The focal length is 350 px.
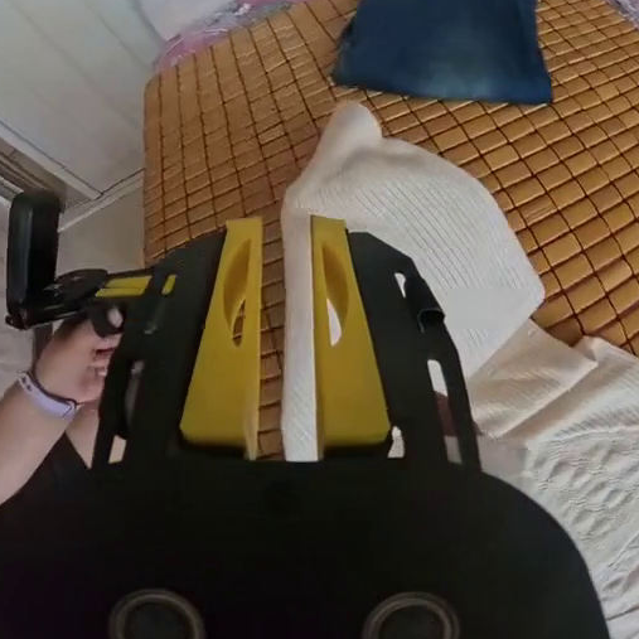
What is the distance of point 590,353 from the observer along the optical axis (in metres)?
0.26

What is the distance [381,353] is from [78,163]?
133.6cm

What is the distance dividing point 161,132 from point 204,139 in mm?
96

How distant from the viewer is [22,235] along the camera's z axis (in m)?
0.20

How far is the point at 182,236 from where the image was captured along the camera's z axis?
39.9cm

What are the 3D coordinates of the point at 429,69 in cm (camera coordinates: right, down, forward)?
(13.1, -26.8, 31.8)

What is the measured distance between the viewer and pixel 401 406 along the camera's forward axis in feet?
0.23

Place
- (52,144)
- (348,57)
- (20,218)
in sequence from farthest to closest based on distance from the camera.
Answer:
(52,144) → (348,57) → (20,218)

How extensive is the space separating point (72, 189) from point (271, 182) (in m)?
1.22

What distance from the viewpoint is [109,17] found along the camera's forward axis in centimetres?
51.3

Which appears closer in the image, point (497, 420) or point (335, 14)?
point (497, 420)

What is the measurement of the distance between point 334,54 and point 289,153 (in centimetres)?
17.3

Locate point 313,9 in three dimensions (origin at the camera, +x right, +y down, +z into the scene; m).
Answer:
(0.000, -0.489, 0.420)

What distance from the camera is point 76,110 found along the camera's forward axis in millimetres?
750

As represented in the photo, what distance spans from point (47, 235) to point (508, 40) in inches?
20.19

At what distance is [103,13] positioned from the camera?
498mm

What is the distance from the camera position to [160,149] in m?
0.44

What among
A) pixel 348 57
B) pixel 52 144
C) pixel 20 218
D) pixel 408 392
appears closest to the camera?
pixel 408 392

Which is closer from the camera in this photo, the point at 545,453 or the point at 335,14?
the point at 545,453

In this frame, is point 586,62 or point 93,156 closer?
point 586,62

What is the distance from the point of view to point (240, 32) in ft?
1.50

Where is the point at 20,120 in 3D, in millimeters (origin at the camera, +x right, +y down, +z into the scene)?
(-896, -529, 693)

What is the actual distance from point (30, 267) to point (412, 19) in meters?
0.49
